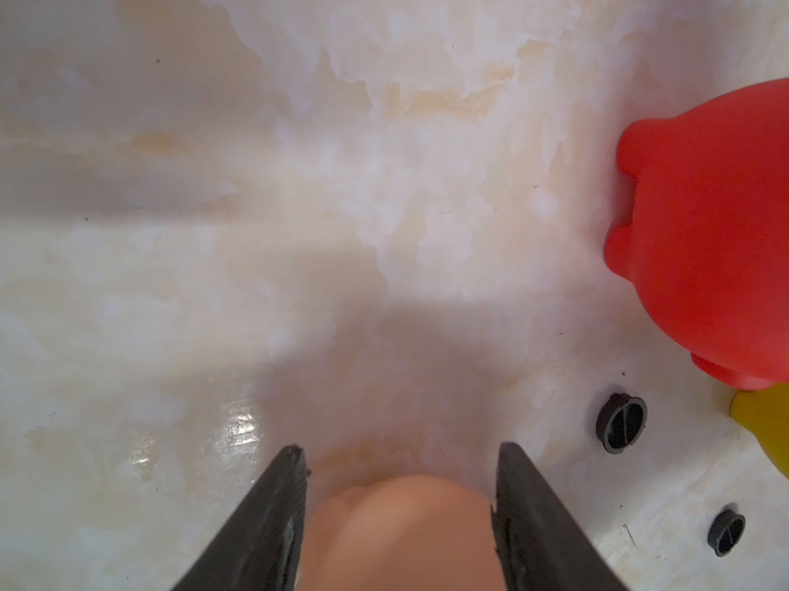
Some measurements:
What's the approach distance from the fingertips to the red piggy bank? 5.6 centimetres.
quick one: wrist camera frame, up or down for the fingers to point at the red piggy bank Up.
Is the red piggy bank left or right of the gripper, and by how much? Right by 13.1 centimetres.
